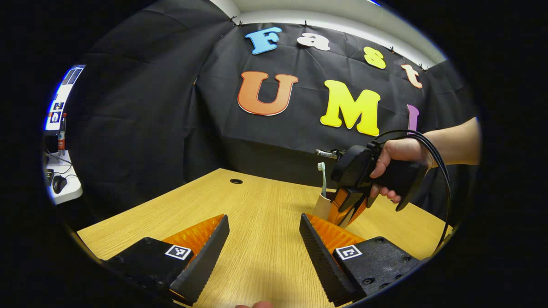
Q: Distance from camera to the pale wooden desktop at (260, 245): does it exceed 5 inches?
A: Yes.
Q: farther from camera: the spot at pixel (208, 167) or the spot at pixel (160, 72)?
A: The spot at pixel (208, 167) is more distant.
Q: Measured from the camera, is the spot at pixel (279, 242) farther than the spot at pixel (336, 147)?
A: No.
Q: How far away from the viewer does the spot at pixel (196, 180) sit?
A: Close to 18.1 inches.
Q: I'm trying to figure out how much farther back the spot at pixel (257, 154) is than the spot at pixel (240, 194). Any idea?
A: It's 9.4 inches deeper.
